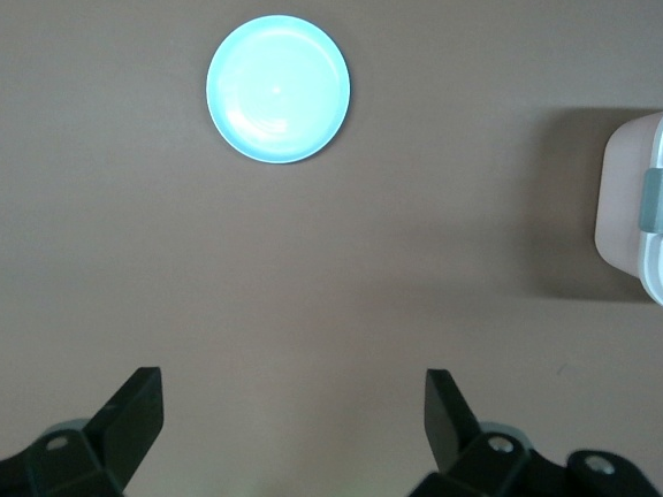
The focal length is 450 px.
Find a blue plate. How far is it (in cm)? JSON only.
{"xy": [277, 74], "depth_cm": 58.3}
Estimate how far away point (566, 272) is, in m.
0.605
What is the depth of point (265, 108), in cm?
58.9
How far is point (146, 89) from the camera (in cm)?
59.6
